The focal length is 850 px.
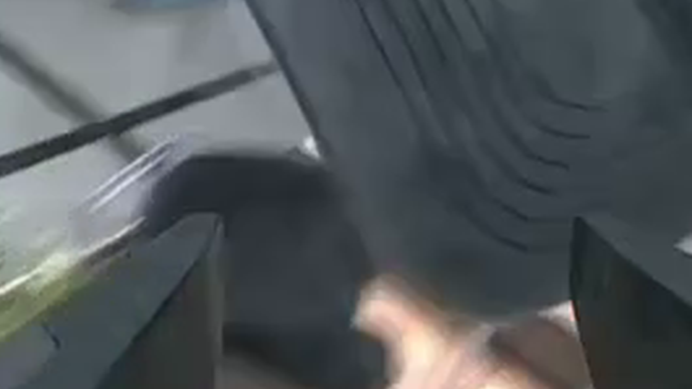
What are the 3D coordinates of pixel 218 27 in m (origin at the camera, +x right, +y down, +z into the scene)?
(-0.456, -0.598, 2.966)

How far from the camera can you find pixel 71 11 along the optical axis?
9.143 ft

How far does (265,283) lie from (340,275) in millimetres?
45

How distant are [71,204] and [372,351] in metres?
1.66

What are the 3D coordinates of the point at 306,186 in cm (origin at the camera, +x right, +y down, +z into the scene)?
(-2.4, -0.6, 51.3)

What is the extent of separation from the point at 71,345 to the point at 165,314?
1.1 centimetres

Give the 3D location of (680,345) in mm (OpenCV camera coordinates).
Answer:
(32, 14, 82)

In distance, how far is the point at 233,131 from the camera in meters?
2.47

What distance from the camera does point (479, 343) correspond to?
69.0 cm

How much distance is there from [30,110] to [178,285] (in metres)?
2.39

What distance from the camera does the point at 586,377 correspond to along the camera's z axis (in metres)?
0.68

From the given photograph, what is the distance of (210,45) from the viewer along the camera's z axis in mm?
2852

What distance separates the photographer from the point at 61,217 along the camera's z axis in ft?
6.60

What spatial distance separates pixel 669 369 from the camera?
0.09 metres

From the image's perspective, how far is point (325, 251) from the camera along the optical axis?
506 millimetres

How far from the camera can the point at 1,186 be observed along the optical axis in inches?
80.15

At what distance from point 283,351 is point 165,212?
11.3 centimetres
